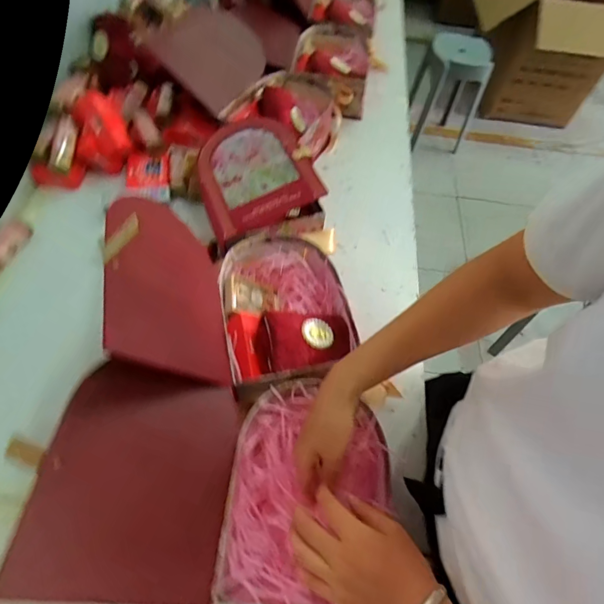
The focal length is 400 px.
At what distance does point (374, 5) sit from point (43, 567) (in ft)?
4.339

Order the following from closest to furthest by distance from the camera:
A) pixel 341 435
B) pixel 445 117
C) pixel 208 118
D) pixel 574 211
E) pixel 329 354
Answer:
pixel 574 211 → pixel 341 435 → pixel 329 354 → pixel 208 118 → pixel 445 117

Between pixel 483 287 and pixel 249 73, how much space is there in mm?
842

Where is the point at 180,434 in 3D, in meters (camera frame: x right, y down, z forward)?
(-0.127, 0.139, 0.416)

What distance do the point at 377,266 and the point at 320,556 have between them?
46.3cm

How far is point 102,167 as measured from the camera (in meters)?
0.729

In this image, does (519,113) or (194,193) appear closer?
(194,193)

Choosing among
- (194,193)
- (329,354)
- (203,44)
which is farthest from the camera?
(203,44)

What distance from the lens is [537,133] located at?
6.928 ft

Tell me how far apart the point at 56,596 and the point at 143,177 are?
616mm

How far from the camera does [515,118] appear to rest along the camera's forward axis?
7.056 ft

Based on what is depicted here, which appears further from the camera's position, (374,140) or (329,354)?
(374,140)

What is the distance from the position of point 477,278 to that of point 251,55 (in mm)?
799

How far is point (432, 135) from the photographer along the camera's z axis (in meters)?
2.073

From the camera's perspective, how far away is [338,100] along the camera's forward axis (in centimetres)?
83.4

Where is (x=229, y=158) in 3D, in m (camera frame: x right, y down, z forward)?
(-0.119, -0.235, 0.651)

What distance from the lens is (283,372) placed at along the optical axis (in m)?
0.475

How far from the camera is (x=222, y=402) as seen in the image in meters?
0.445

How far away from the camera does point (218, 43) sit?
3.007ft

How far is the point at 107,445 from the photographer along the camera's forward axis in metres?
0.374

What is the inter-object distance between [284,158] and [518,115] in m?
2.087

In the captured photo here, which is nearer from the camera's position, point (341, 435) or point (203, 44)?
point (341, 435)

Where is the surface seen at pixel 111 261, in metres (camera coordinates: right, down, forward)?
(-0.182, -0.039, 0.379)
